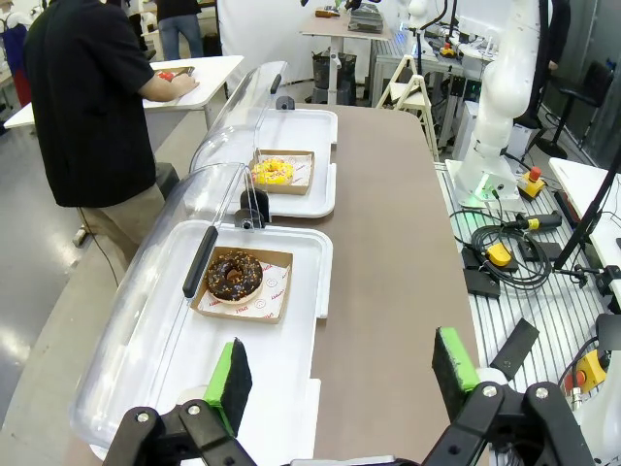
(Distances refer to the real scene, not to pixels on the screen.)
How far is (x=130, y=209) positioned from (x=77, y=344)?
36.06 inches

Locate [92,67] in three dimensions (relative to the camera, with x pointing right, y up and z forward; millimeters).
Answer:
(-499, 411, 660)

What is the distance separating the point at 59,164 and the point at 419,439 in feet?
3.337

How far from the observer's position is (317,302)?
56.2 cm

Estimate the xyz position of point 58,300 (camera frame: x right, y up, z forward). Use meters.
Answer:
(-1.275, -0.312, 1.513)

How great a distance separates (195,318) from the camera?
1.662 ft

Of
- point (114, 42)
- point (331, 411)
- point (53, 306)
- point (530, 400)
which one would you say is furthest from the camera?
point (53, 306)

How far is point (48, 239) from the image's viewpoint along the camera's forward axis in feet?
5.915

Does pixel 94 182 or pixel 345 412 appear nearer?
pixel 345 412

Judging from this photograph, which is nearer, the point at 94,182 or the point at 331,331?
the point at 331,331

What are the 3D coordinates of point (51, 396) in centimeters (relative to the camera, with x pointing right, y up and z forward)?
(-110.1, -68.4, 115.6)

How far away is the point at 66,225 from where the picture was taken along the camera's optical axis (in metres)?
1.904

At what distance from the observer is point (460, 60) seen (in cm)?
205.2

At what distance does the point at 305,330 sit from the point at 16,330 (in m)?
1.696

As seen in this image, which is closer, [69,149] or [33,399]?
[69,149]

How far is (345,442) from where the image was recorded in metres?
0.410

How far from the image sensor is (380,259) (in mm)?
675

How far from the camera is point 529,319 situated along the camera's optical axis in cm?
72.5

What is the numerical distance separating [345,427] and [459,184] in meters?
0.863

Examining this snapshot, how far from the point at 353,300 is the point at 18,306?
184.0 centimetres

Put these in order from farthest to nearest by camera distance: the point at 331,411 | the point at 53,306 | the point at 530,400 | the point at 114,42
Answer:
the point at 53,306
the point at 114,42
the point at 331,411
the point at 530,400

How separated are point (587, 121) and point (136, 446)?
390.0 centimetres

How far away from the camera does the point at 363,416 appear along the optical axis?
44.0cm
